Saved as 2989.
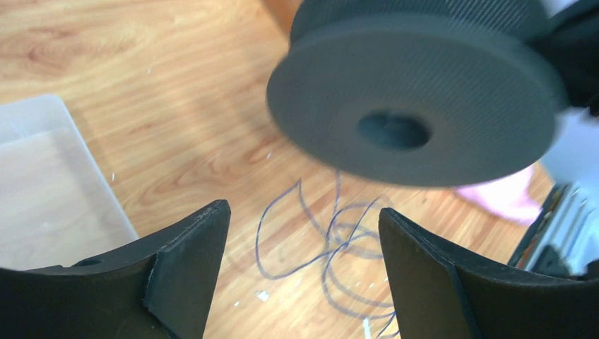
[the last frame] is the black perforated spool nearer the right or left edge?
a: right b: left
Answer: a
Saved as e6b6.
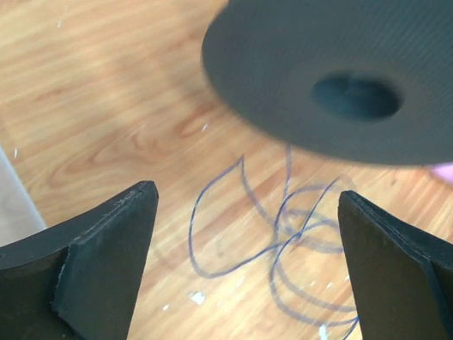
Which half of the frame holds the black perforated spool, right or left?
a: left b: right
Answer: b
